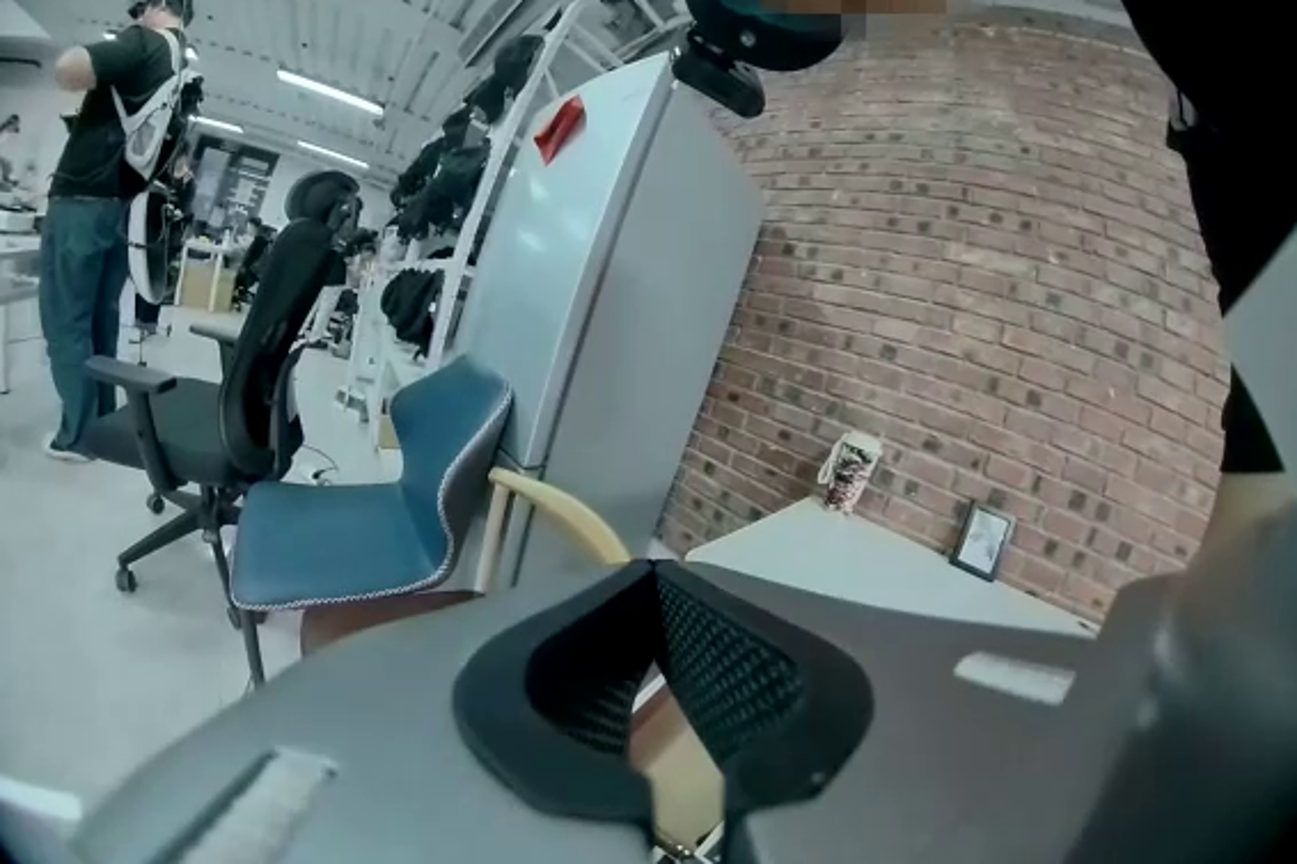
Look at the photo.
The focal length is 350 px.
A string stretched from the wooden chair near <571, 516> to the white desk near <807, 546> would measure 364 millimetres.
